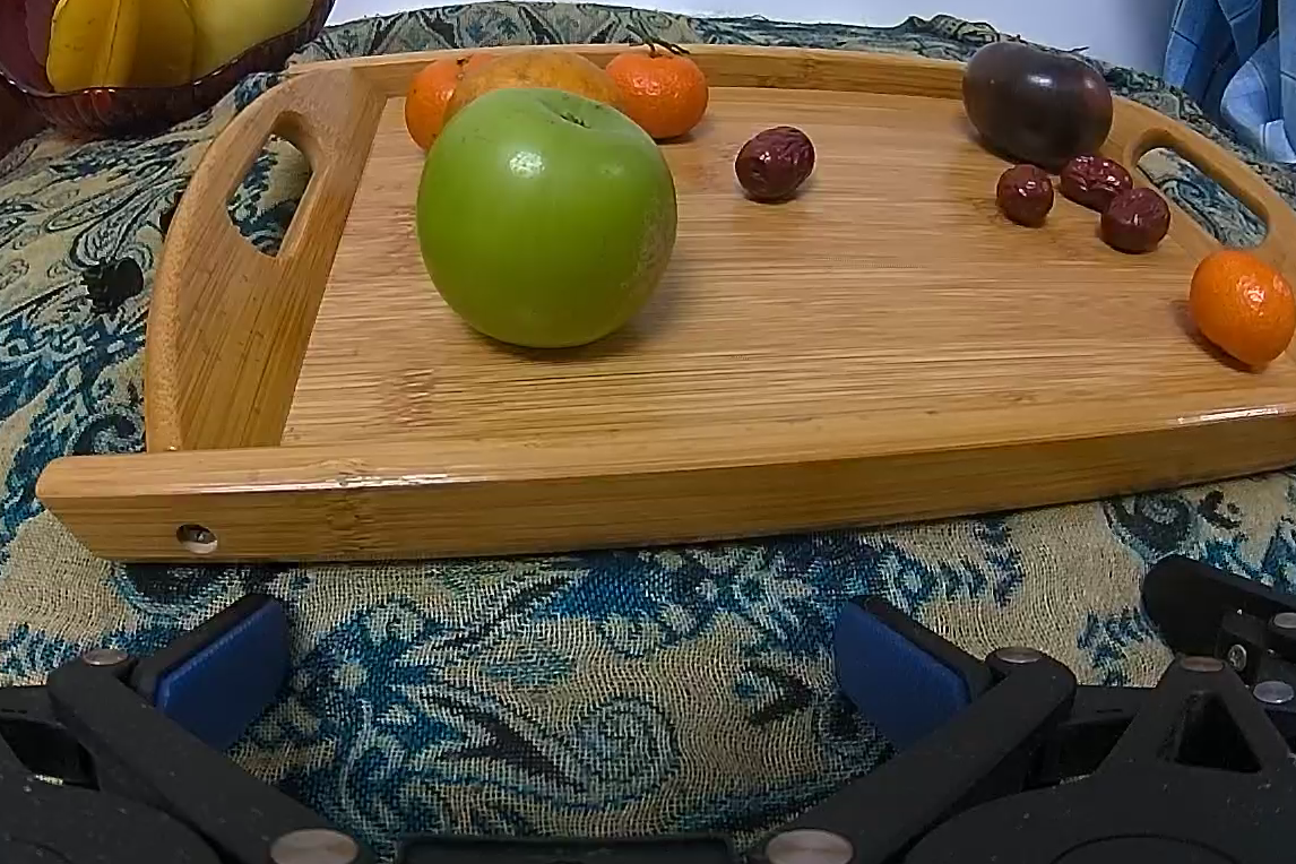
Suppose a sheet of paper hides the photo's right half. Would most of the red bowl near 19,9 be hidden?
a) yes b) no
b
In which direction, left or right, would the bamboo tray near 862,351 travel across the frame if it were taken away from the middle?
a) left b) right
b
